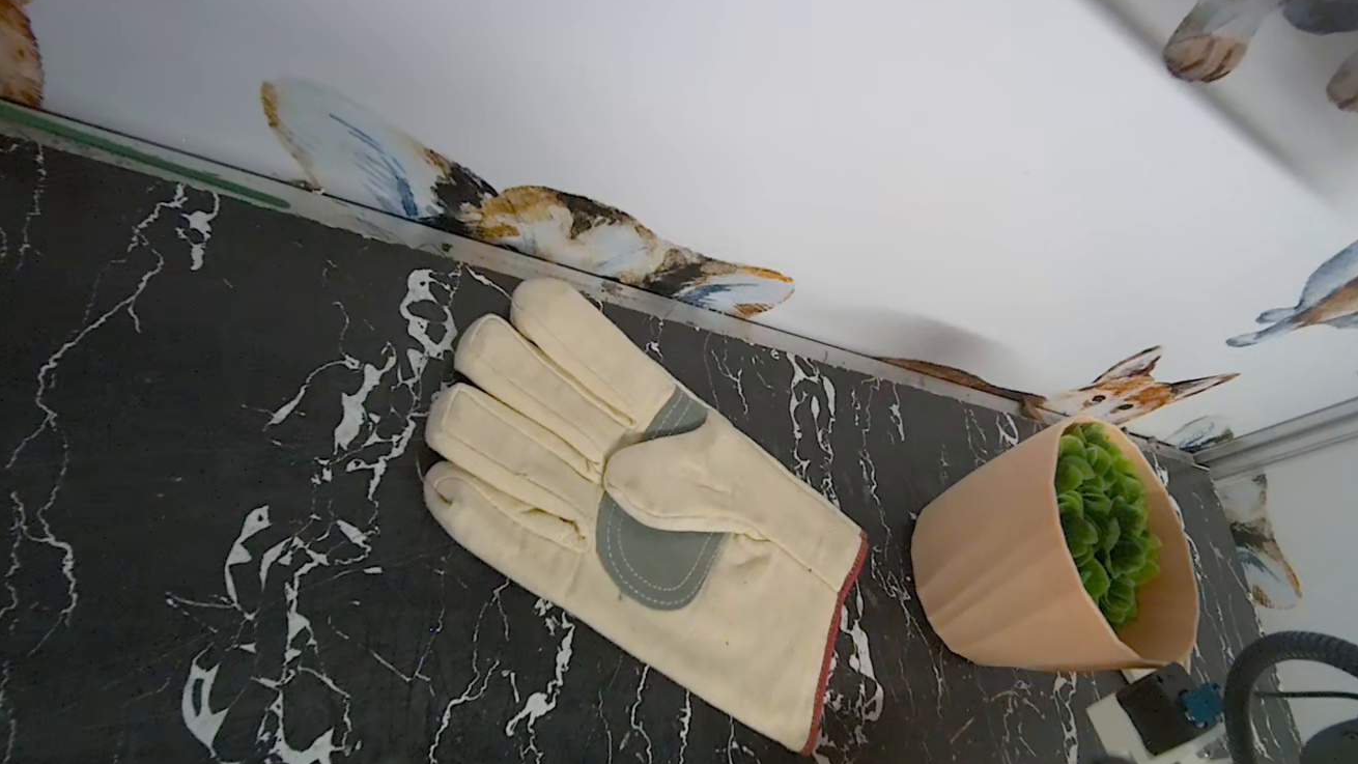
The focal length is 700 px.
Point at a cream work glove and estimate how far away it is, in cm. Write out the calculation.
Position in the image: (595, 484)
Endpoints: (456, 365), (826, 675)
Span in pixels = √((826 − 456)² + (675 − 365)²) = 483 px
Real span ≈ 24.2 cm
Distance from the camera = focal length × real span ÷ span in pixels = 700 × 24.2 ÷ 483 = 35.1 cm
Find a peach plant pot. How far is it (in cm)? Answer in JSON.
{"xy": [1010, 610], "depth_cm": 38.1}
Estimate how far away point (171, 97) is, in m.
0.296
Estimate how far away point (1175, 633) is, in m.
0.399
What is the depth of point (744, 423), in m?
0.421
